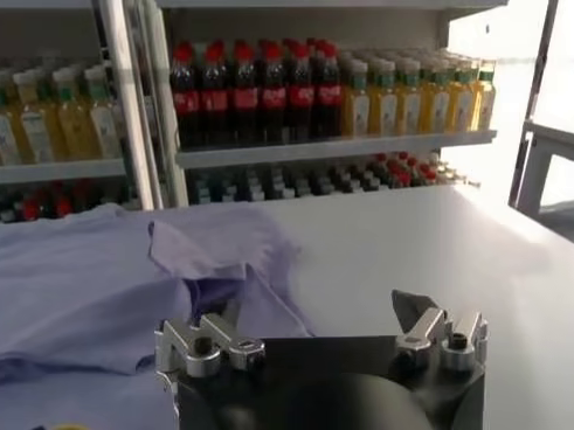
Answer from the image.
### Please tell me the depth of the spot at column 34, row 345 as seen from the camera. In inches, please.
Approximately 10.4 in.

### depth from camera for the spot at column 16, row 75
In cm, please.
Approximately 87.6 cm.

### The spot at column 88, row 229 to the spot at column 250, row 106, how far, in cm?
Approximately 61.6 cm.

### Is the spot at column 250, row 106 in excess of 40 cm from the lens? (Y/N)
Y.

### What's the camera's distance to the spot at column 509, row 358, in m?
Approximately 0.236 m.

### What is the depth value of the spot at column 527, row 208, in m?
Approximately 0.970 m.

